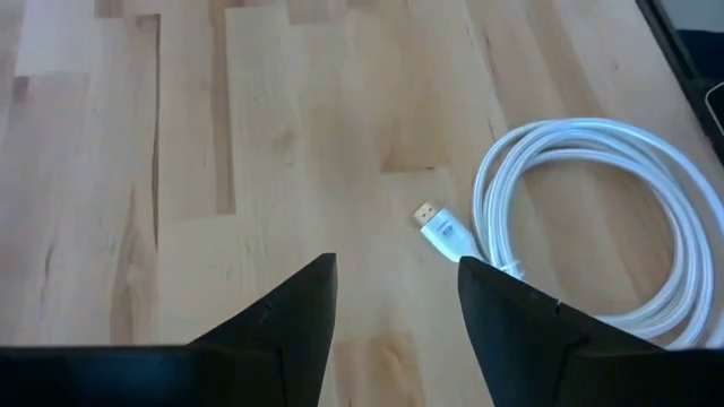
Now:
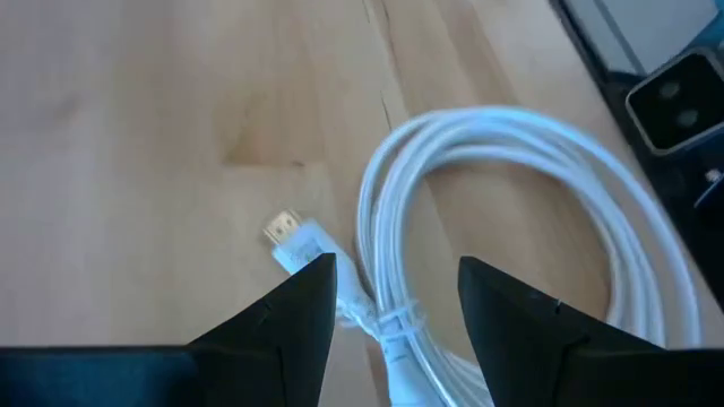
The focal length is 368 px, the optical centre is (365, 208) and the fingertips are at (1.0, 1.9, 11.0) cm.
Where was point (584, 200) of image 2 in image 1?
[656, 192]
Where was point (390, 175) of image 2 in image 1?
[498, 173]
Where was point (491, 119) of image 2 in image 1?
[577, 129]
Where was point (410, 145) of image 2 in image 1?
[512, 151]
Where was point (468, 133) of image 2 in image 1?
[560, 140]
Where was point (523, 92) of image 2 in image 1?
[607, 97]
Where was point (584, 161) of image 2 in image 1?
[659, 160]
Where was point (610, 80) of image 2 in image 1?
[695, 76]
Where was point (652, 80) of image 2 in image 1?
out of view
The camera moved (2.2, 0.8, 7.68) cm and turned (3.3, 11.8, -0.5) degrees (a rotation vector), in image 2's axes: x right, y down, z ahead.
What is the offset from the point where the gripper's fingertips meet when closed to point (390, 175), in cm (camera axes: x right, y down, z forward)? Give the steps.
Match in image 1: (498, 173)
Lens distortion: small
With the camera's turn undone = (498, 173) rotated by (-3.3, -11.8, 0.5) degrees = (417, 196)
Parallax in x = 417 - 390 = 27 px
Pixels from centre = 417 - 365 = 52 px
Depth = (focal length * move right - pixels from centre * move ahead) / parallax = (368 * 2.2 - 52 * 7.68) / 27 = (809.6 - 399.36) / 27 = 410.24 / 27 = 15.2 cm
Right of the camera = (x - centre x) * depth / focal length = (390 - 365) * 15.2 / 368 = 1.0 cm
Down from the camera = (y - centre y) * depth / focal length = (175 - 208) * 15.2 / 368 = -1.4 cm
From the fingertips = (right, down, depth) - fingertips = (1.0, -1.4, 15.2) - (1.0, 1.9, 11.0) = (0.0, -3.3, 4.2) cm
Would closing now pinch that exact spot? no
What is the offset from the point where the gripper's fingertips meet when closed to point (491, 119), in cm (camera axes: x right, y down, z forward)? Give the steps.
Match in image 1: (577, 129)
Lens distortion: small
With the camera's turn undone = (577, 129) rotated by (-3.3, -11.8, 0.5) degrees = (485, 158)
Parallax in y = 158 - 119 = 39 px
Pixels from centre = 158 - 208 = -50 px
Depth = (focal length * move down - pixels from centre * move ahead) / parallax = (368 * 0.8 - (-50) * 7.68) / 39 = (294.4 - (-384)) / 39 = 678.4 / 39 = 17.4 cm
Right of the camera = (x - centre x) * depth / focal length = (491 - 365) * 17.4 / 368 = 6.0 cm
Down from the camera = (y - centre y) * depth / focal length = (119 - 208) * 17.4 / 368 = -4.2 cm
From the fingertips = (right, down, depth) - fingertips = (6.0, -4.2, 17.4) - (1.0, 1.9, 11.0) = (5.0, -6.1, 6.4) cm
Would closing now pinch that exact spot? no
